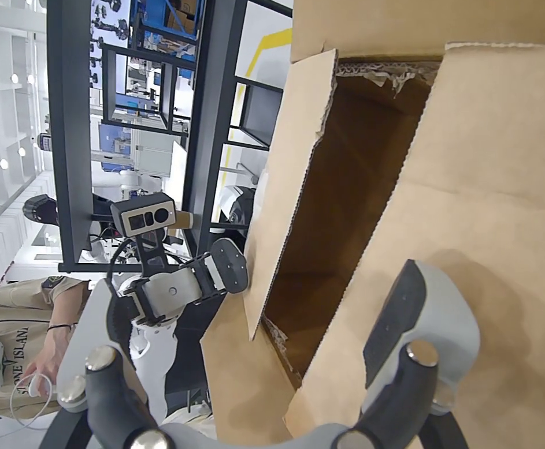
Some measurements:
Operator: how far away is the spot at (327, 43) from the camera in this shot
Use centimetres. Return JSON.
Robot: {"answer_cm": 19.8}
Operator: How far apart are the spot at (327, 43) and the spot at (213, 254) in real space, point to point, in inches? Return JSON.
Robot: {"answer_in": 8.6}
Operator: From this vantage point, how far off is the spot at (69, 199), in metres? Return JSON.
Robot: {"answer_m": 0.584}
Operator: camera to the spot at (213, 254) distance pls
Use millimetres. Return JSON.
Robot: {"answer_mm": 305}
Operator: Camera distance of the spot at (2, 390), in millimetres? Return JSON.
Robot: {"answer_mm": 624}
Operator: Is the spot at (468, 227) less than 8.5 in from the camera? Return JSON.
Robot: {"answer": true}
